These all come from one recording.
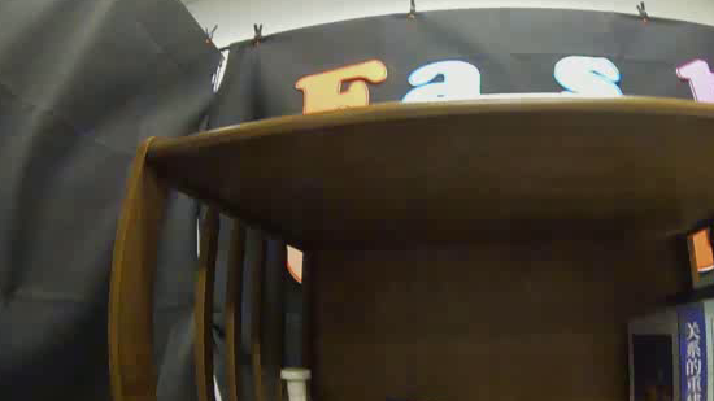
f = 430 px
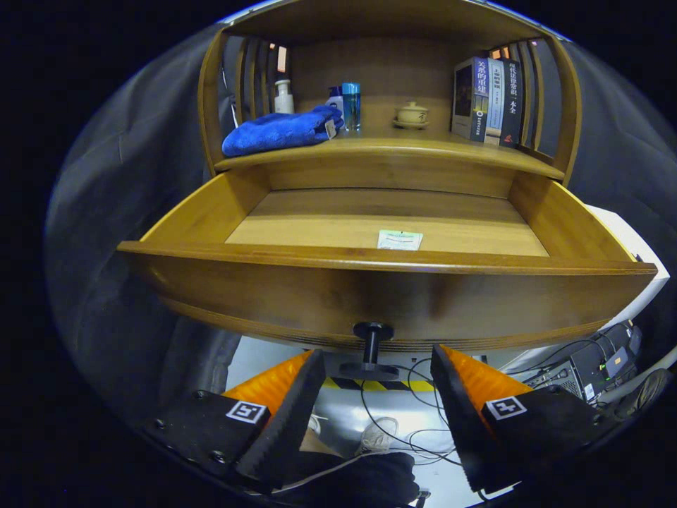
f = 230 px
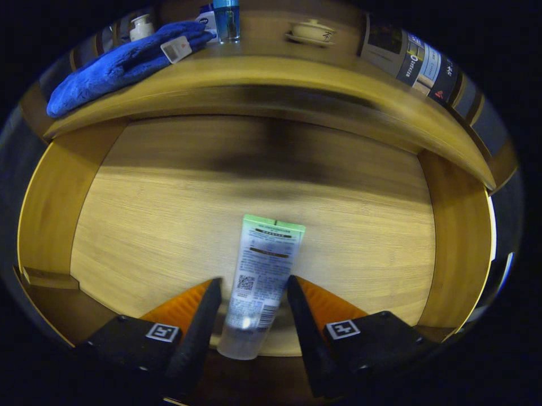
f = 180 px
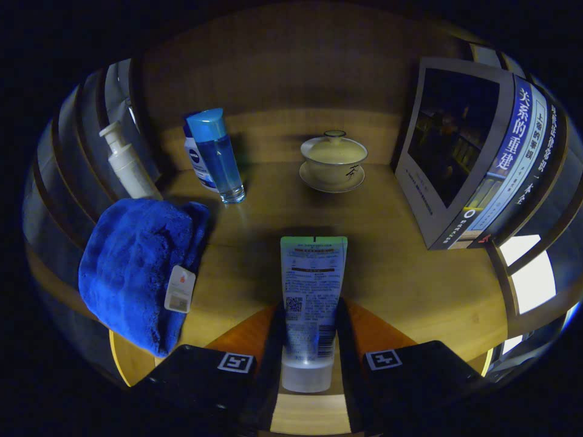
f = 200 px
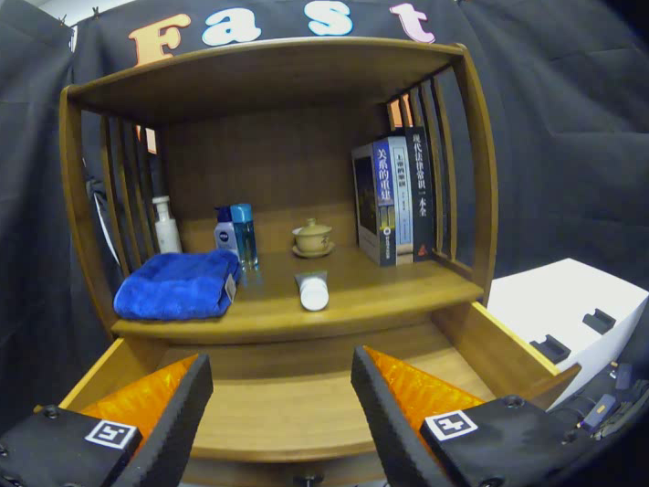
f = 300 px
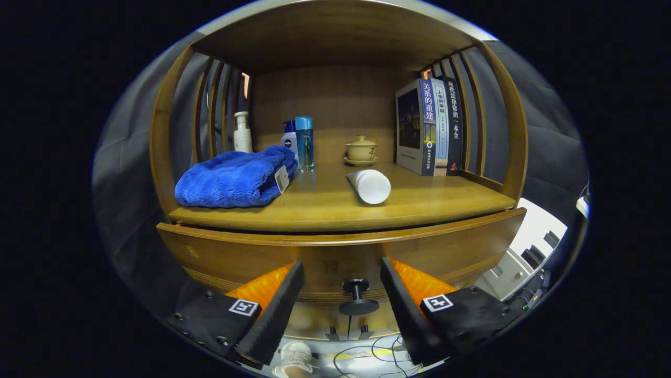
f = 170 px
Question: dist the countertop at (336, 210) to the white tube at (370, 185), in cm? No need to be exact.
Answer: ~5 cm.

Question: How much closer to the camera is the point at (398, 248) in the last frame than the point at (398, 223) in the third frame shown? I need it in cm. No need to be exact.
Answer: 5 cm.

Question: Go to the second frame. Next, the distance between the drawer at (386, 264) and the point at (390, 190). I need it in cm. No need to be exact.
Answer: ~32 cm.

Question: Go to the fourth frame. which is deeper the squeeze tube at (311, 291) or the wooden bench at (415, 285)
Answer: The wooden bench.

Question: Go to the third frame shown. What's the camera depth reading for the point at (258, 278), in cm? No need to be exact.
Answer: ~14 cm.

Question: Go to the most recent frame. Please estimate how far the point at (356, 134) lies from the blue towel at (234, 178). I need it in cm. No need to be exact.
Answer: ~38 cm.

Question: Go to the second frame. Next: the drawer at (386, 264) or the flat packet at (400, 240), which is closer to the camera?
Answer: The drawer.

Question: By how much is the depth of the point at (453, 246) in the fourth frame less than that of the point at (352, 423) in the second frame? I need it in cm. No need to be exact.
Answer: 47 cm.

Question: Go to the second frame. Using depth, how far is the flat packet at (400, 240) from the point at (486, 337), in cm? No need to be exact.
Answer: ~17 cm.

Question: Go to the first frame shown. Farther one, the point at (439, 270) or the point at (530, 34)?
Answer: The point at (530, 34).

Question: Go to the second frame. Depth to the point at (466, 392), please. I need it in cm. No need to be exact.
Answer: ~7 cm.

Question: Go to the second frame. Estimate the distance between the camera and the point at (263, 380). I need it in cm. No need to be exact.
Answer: ~10 cm.

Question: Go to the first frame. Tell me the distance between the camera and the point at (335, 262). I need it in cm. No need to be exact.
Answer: ~60 cm.

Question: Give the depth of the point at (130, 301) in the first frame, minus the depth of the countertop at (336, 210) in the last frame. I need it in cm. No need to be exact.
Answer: 10 cm.

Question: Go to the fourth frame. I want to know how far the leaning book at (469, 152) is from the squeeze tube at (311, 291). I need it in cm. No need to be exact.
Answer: ~18 cm.

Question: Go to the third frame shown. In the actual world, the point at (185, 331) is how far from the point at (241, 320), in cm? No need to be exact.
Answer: ~8 cm.

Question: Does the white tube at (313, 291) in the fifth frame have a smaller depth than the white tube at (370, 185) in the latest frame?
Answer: No.

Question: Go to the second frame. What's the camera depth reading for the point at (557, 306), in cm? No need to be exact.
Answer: ~10 cm.

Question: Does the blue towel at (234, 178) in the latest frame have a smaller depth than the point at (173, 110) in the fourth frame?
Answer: Yes.

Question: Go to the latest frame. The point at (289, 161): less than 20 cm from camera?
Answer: No.

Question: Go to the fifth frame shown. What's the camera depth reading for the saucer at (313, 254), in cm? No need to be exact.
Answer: ~61 cm.

